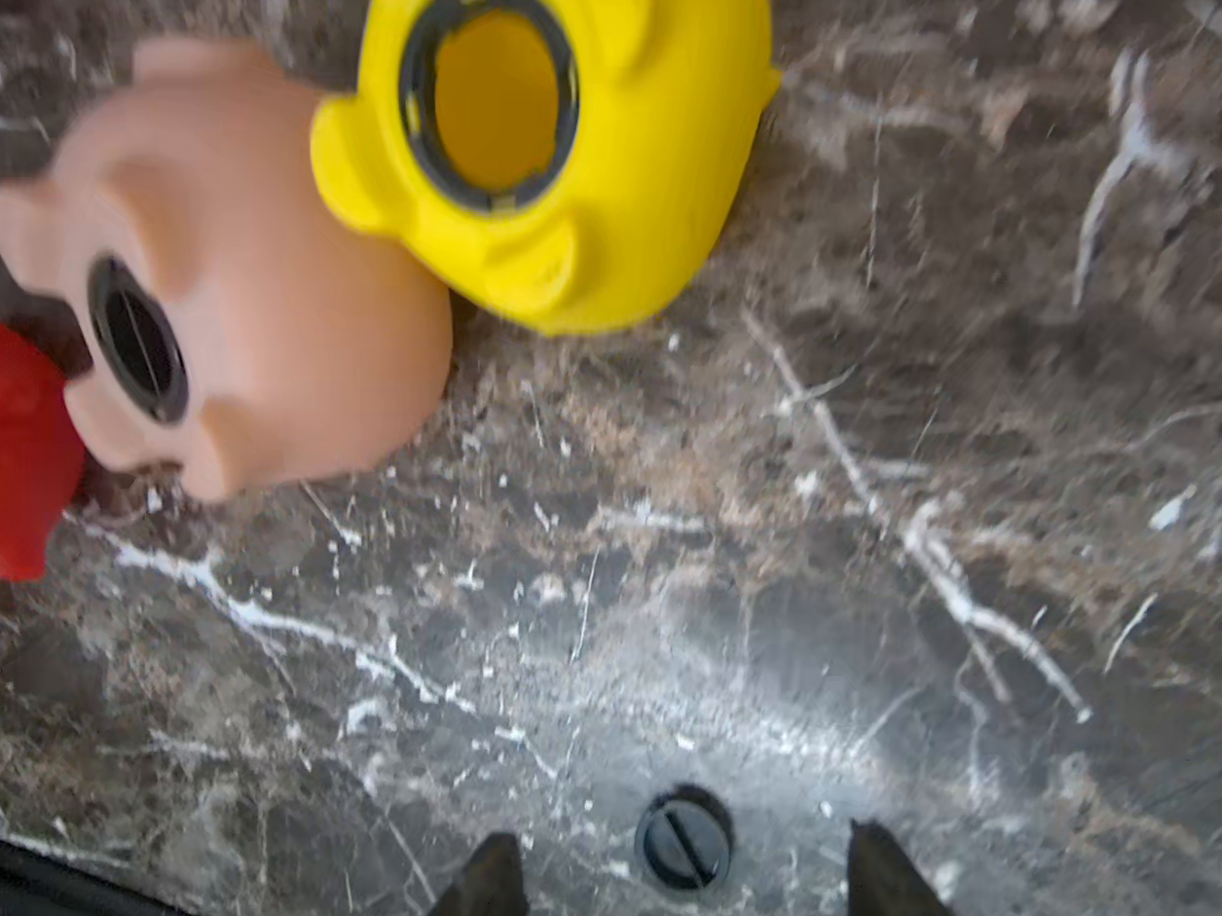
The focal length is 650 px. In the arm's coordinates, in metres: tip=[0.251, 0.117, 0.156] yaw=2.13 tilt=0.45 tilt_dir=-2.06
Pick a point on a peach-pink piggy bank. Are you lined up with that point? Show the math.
Peach-pink piggy bank: at (269, 328)
Spot straight below the gripper: (783, 609)
Error right in the picture ≈ -0.124 m
Error up in the picture ≈ 0.084 m
Picture right, in the arm's axes = (cos(yaw), sin(yaw)) = (cos(2.13), sin(2.13)) = (-0.531, 0.848)
Picture up, in the arm's axes = (-sin(yaw), cos(yaw)) = (-0.848, -0.531)
Move = error right × picture right + error up × picture up = -0.124 × (-0.531, 0.848) + 0.084 × (-0.848, -0.531) = (-0.005, -0.150) m
Goal = tip + move = (0.251, 0.117) + (-0.005, -0.150) = (0.246, -0.033) m
Length of the move = √((-0.005)² + (-0.150)²) = 0.150 m
Lined up (within 0.02 m)? 0.150 ≥ 0.02, so no
